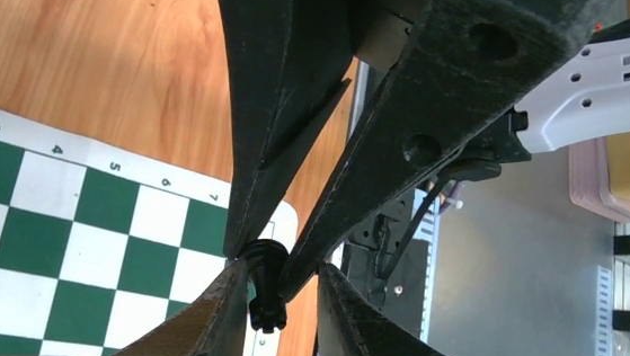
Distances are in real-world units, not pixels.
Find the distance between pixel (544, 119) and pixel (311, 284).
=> approx. 21.1 cm
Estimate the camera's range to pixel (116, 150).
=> approx. 32.5 cm
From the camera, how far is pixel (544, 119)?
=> approx. 33.0 cm
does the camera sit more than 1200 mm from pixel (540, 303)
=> no
